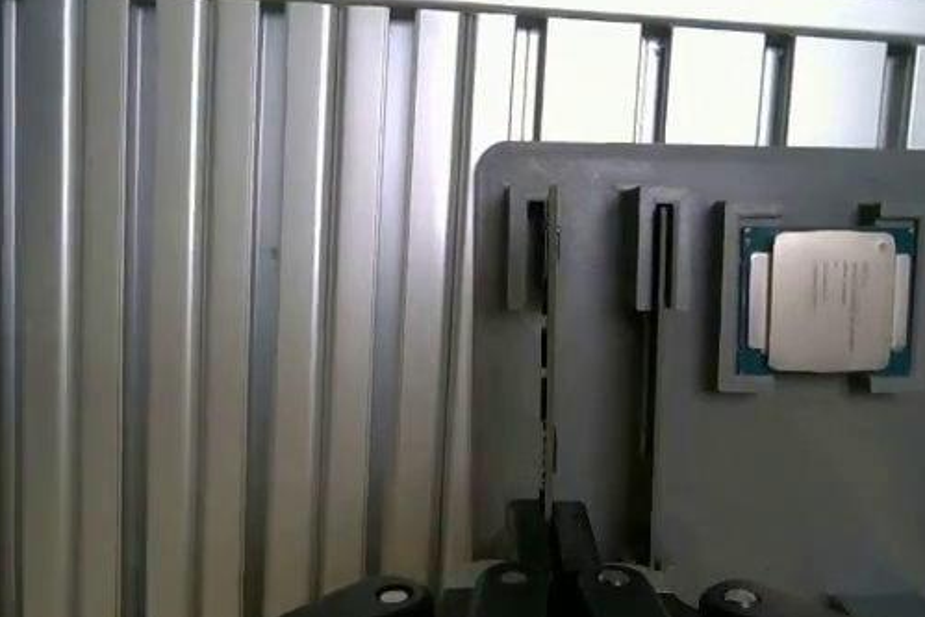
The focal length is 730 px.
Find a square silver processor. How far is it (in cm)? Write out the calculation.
Position in the image: (831, 286)
Edge pixels: (830, 230), (833, 373)
Span in the image = √((833 - 830)² + (373 - 230)²) = 143 px
True span ≈ 4.2 cm
Distance from the camera = focal length × true span / span in the image = 730 × 4.2 / 143 = 21.4 cm
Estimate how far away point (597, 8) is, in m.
0.227
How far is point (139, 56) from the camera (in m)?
0.227
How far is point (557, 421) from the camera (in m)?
0.227
